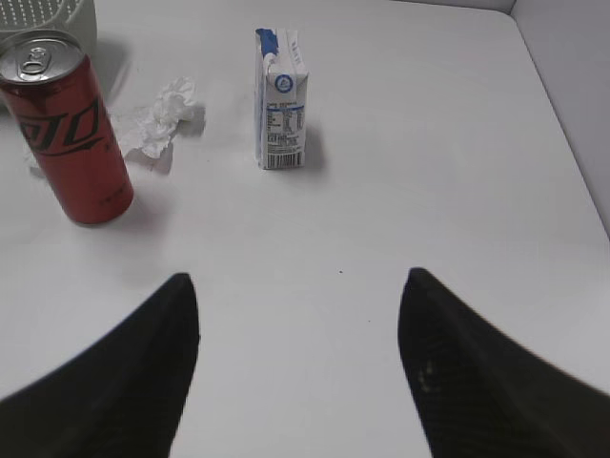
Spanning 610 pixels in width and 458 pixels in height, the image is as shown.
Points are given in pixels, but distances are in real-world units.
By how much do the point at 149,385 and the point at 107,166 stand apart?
286mm

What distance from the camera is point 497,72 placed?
550 mm

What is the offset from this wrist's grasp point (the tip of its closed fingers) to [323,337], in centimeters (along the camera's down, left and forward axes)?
(6.4, -1.3, 21.3)

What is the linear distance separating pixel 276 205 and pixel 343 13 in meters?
0.327

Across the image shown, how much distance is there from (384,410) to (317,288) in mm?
97

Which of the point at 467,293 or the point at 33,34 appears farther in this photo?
the point at 467,293

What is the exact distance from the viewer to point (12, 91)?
0.895 feet

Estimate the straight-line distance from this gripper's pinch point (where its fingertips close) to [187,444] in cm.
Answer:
21.1

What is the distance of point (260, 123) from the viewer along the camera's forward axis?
39.3 cm

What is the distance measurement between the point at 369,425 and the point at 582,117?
0.369 meters

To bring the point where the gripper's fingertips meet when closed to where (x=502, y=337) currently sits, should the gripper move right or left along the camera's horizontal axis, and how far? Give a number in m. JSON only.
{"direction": "right", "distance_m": 0.037}

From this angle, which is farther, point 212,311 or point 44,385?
point 212,311

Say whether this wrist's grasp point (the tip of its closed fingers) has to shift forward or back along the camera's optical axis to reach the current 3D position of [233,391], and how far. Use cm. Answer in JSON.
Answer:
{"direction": "forward", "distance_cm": 18.5}

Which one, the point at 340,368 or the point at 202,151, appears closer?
the point at 340,368

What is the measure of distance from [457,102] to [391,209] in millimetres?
177

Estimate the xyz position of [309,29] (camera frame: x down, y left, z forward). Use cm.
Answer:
(-22.4, -0.3, 57.8)

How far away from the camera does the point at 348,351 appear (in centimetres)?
32.9

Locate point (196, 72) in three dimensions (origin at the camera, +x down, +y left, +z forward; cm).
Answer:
(-15.1, 11.9, 50.8)

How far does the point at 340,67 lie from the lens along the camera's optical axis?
1.754ft

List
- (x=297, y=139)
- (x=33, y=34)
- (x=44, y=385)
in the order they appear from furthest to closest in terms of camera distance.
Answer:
(x=297, y=139) → (x=33, y=34) → (x=44, y=385)

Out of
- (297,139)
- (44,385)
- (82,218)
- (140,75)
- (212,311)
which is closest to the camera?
(44,385)

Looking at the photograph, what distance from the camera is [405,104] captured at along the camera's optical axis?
50.3 cm

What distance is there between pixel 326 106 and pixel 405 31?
0.184m

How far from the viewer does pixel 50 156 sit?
12.28 inches

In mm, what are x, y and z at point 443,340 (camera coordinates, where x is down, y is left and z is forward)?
(25, -26, 90)

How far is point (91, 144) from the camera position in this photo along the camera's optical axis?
1.040 ft

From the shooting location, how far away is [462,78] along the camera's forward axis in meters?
0.538
